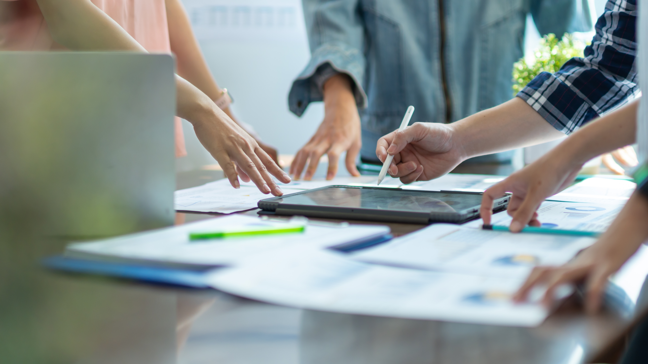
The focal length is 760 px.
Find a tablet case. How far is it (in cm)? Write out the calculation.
Position in the image: (376, 212)
Endpoints: (258, 205), (503, 208)
Size in the image = sqrt((503 - 258)^2 + (208 - 205)^2) = 245 px
Real size ≈ 28.2 cm
Depth = focal length * real size / size in the image = 760 * 28.2 / 245 = 87.5 cm
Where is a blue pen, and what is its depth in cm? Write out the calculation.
Position in the image: (543, 230)
Endpoints: (483, 227), (599, 234)
Size in the image = sqrt((599 - 483)^2 + (234 - 227)^2) = 116 px
Real size ≈ 11.7 cm
Depth = focal length * real size / size in the image = 760 * 11.7 / 116 = 76.7 cm
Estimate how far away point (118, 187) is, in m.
0.755
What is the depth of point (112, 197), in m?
0.754
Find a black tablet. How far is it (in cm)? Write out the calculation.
Position in the image: (382, 203)
Endpoints: (259, 202), (506, 205)
Size in the image = sqrt((506 - 259)^2 + (205 - 202)^2) = 247 px
Real size ≈ 29.8 cm
Depth = focal length * real size / size in the image = 760 * 29.8 / 247 = 91.7 cm
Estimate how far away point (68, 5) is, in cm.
105.9
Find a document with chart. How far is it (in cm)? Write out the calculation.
Position in the image: (376, 288)
Endpoints: (210, 275), (567, 293)
Size in the image = sqrt((567 - 210)^2 + (293 - 275)^2) = 357 px
Real size ≈ 26.5 cm
Depth = focal length * real size / size in the image = 760 * 26.5 / 357 = 56.4 cm
